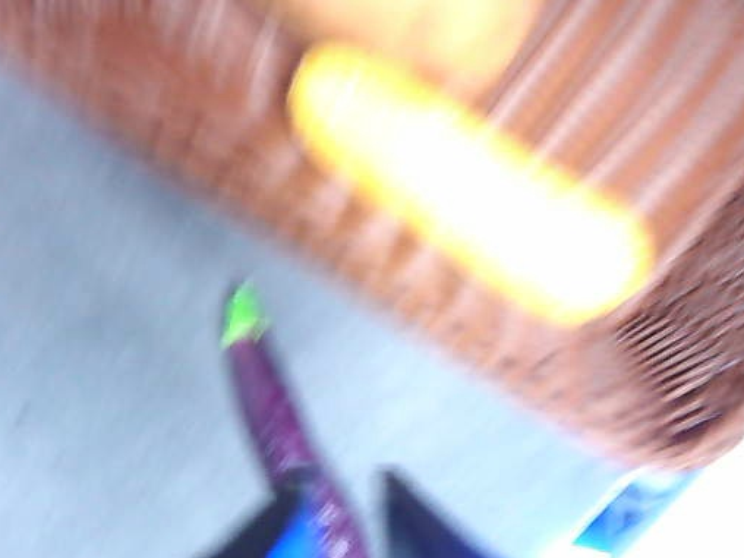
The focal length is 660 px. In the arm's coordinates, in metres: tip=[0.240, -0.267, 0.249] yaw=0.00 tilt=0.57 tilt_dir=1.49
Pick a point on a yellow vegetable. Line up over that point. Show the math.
Yellow vegetable: at (548, 240)
Where the gripper would land: (328, 489)
Error right in the image: about 0.085 m
Error up in the image: about 0.095 m
Image right, in the arm's axes = (cos(yaw), sin(yaw)) = (cos(0.00), sin(0.00)) = (1.000, 0.000)
Image up, in the arm's axes = (-sin(yaw), cos(yaw)) = (0.000, 1.000)
Move = error right * image right + error up * image up = 0.085 * (1.000, 0.000) + 0.095 * (0.000, 1.000) = (0.085, 0.095) m
New position = tip + move = (0.240, -0.267) + (0.085, 0.095) = (0.325, -0.172) m
Length of the move = sqrt(0.085^2 + 0.095^2) = 0.127 m
Lined up before the move (within 0.02 m)? 0.127 >= 0.02, so no
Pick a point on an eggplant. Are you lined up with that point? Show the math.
Eggplant: at (271, 418)
Where the gripper would land: (328, 489)
Error right in the image: about -0.028 m
Error up in the image: about 0.035 m
Image right, in the arm's axes = (cos(yaw), sin(yaw)) = (cos(0.00), sin(0.00)) = (1.000, 0.000)
Image up, in the arm's axes = (-sin(yaw), cos(yaw)) = (0.000, 1.000)
Move = error right * image right + error up * image up = -0.028 * (1.000, 0.000) + 0.035 * (0.000, 1.000) = (-0.028, 0.035) m
New position = tip + move = (0.240, -0.267) + (-0.028, 0.035) = (0.212, -0.232) m
Length of the move = sqrt((-0.028)^2 + 0.035^2) = 0.045 m
Lined up (within 0.02 m)? 0.045 >= 0.02, so no
